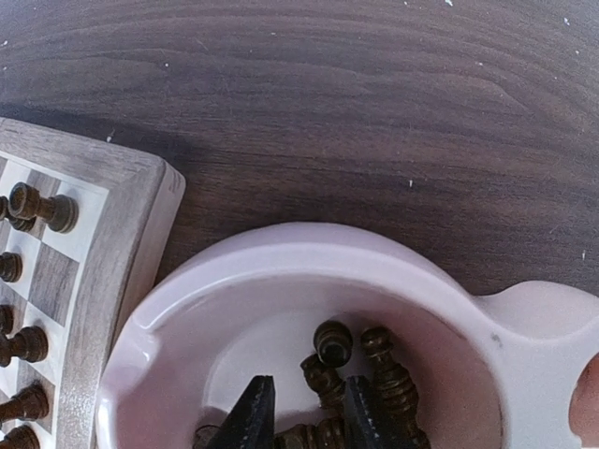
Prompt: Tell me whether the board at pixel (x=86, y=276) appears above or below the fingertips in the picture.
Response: above

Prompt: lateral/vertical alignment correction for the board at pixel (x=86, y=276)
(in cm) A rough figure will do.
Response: left by 9, then up by 2

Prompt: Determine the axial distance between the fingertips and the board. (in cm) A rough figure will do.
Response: 3

